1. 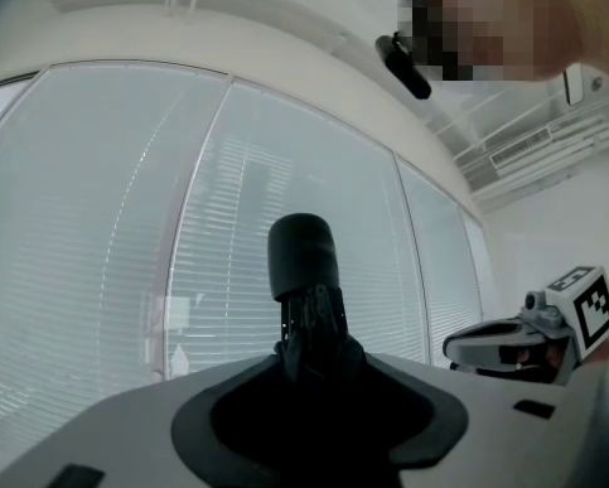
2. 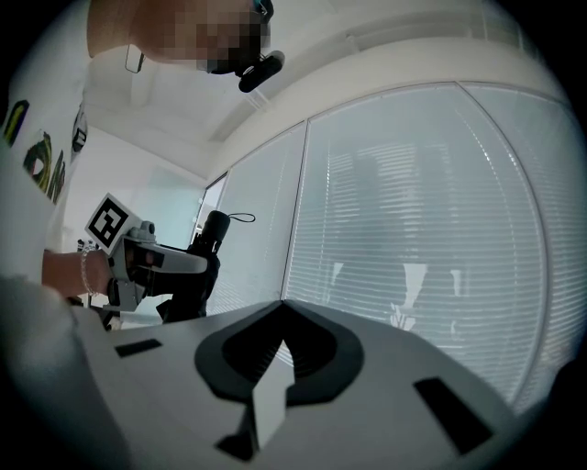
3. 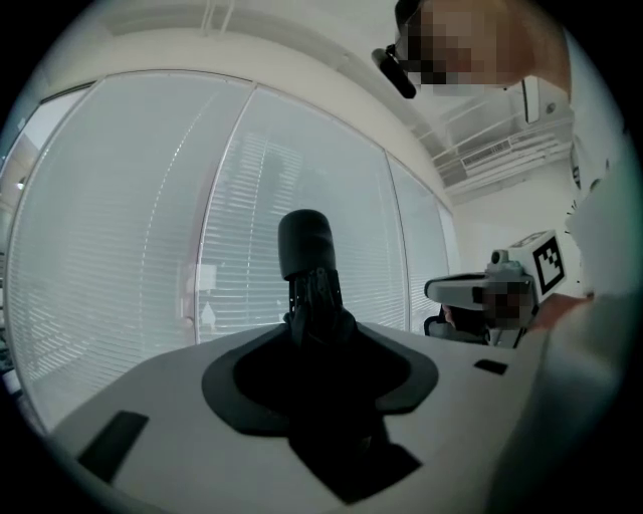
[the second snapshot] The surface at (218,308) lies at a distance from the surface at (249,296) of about 0.44 m.
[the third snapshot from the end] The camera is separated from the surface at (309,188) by 0.75 m.
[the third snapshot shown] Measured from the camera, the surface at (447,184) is 2.51 m away.
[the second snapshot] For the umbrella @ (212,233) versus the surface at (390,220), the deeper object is the surface at (390,220).
